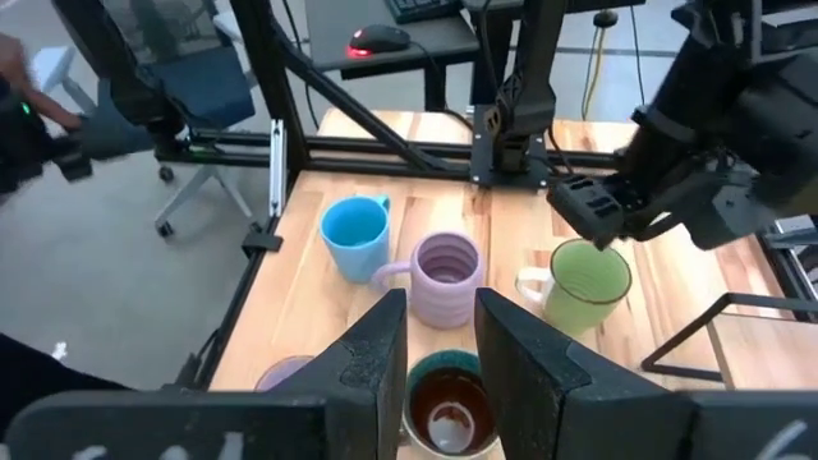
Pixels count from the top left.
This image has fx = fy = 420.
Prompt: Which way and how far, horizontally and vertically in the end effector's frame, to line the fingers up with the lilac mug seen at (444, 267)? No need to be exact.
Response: The sideways and vertical offset from the gripper's axis to the lilac mug seen at (444, 267) is 1 in to the right and 7 in down.

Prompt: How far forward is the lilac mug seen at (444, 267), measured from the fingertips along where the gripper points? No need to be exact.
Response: The lilac mug seen at (444, 267) is 15 in ahead.

